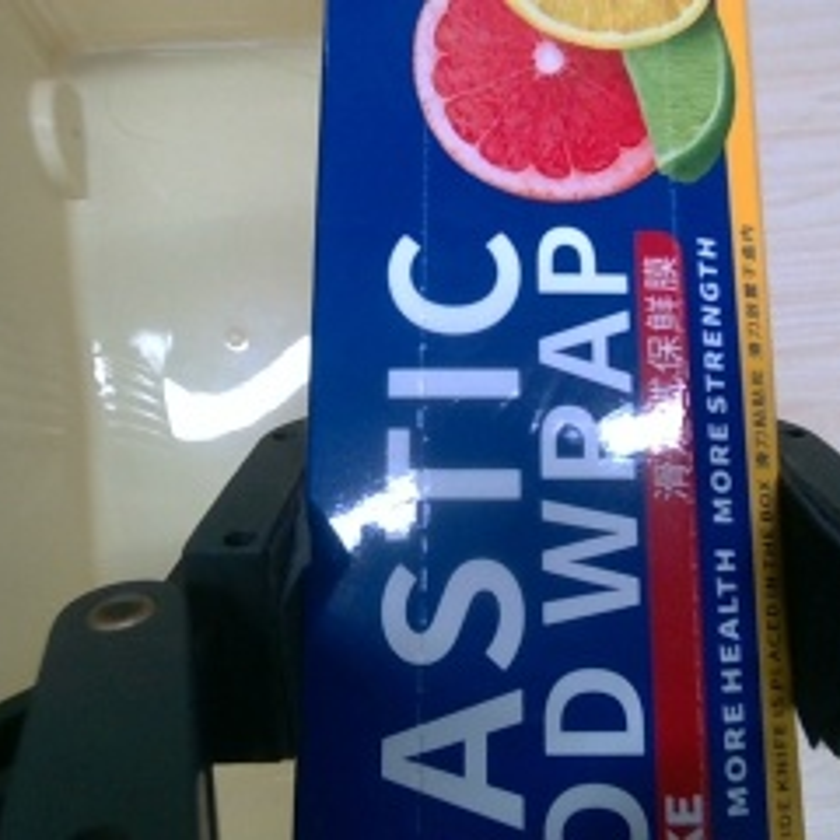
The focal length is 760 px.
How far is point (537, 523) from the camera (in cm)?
8.4
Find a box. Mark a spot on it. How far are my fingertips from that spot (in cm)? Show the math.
Where the fingertips would meet: at (523, 470), depth ≈ 11.4 cm
Box: at (530, 526), depth ≈ 8.4 cm
Ahead = object depth − fingertip depth = 8.4 − 11.4 = -3.0 cm
Right of the fingertips ≈ -0.2 cm
Down from the fingertips ≈ 0.4 cm
Total distance = √(ahead² + right² + down²) = √((-3.0)² + (-0.2)² + 0.4²) = 3.0 cm
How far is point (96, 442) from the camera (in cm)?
33.9
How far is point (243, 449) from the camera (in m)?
0.352
